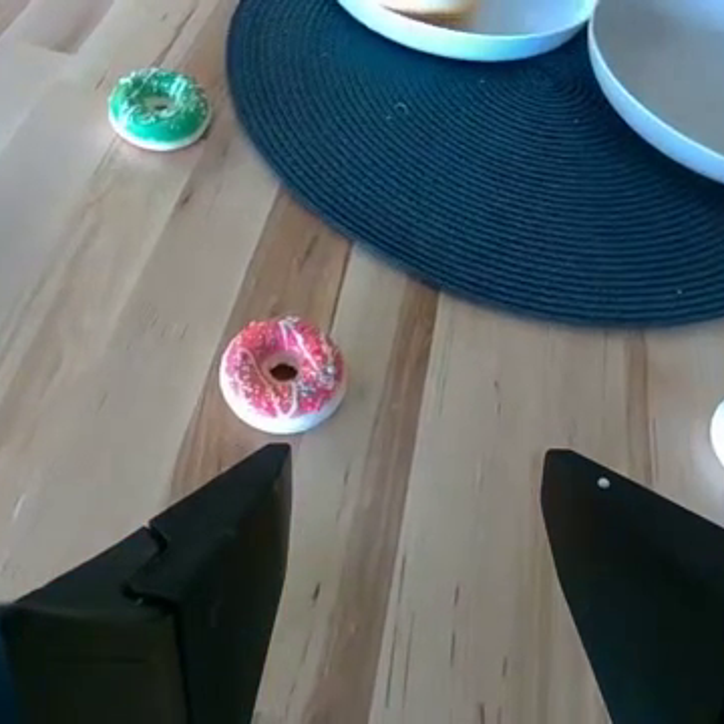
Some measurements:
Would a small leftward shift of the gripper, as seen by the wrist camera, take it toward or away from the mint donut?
toward
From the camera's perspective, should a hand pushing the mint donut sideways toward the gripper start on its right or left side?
left
